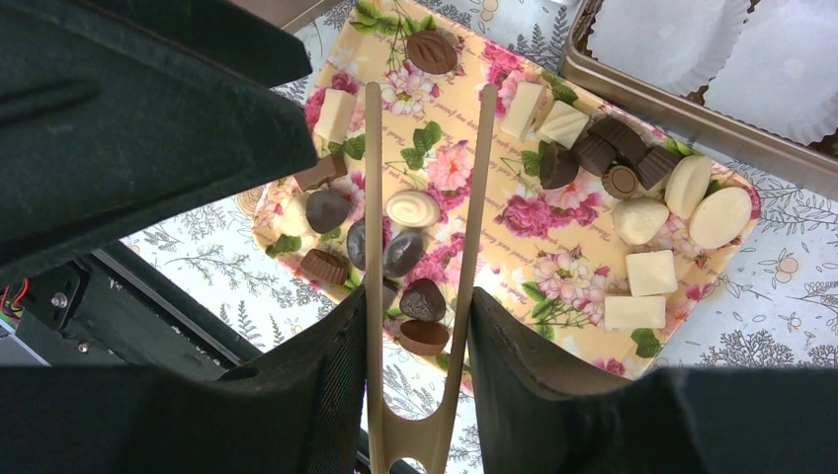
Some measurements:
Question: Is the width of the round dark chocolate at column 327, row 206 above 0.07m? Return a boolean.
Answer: False

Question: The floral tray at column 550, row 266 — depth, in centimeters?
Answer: Roughly 29.4cm.

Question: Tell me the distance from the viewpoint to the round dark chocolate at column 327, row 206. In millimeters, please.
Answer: Its depth is about 310mm.

